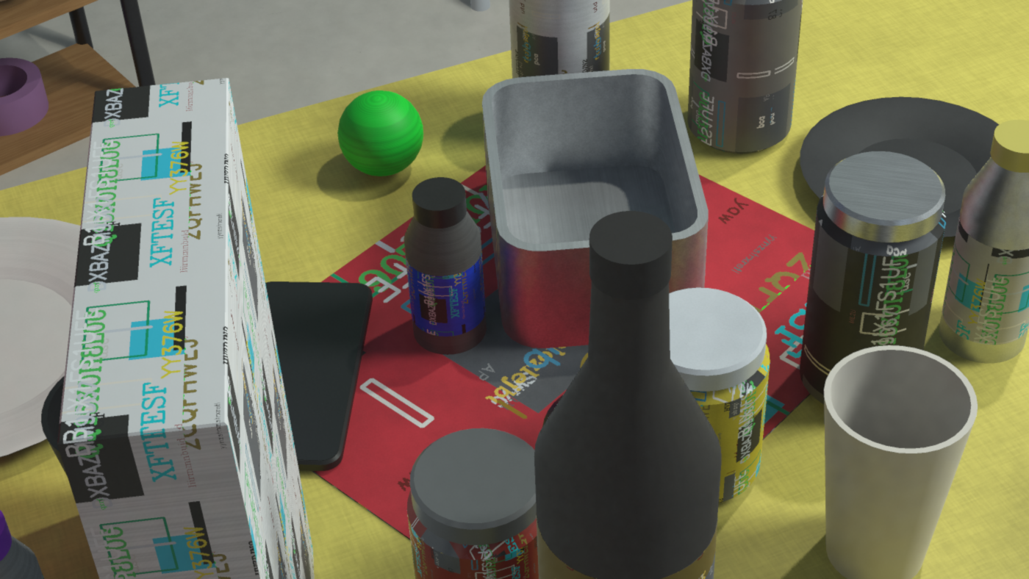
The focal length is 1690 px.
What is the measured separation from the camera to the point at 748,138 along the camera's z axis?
1.118 m

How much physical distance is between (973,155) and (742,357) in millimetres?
354

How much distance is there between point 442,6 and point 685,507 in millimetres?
1835

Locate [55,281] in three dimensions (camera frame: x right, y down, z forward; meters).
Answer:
(-0.286, -0.005, 1.052)

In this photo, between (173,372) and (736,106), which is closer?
(173,372)

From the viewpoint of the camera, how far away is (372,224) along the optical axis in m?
1.092

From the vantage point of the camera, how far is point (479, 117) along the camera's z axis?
1176mm

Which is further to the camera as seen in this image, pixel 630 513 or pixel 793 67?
pixel 793 67

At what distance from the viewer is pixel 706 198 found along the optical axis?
1098 mm

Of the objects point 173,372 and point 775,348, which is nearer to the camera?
point 173,372

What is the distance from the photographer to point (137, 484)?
0.557 m

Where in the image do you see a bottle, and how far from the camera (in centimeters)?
[445, 269], 95.3 centimeters

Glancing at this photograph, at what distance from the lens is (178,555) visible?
58.3 centimetres

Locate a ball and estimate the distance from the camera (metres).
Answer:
(380, 133), 1.090 metres

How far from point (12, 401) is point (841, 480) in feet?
1.569

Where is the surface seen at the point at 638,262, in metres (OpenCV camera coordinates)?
(0.044, -0.010, 0.598)

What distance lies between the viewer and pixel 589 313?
0.983 meters

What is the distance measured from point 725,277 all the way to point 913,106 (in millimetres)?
210

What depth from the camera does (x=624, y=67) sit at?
121.5 centimetres
